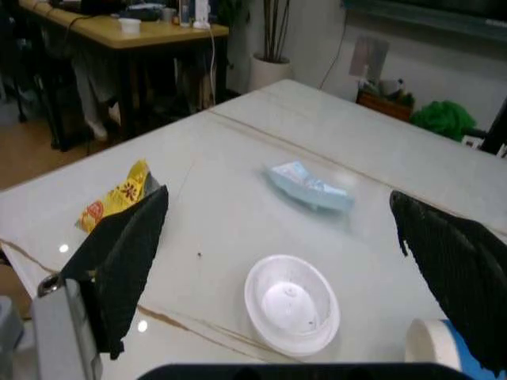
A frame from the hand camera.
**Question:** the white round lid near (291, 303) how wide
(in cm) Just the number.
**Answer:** 8.7

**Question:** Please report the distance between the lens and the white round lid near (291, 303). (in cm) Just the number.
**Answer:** 26.3

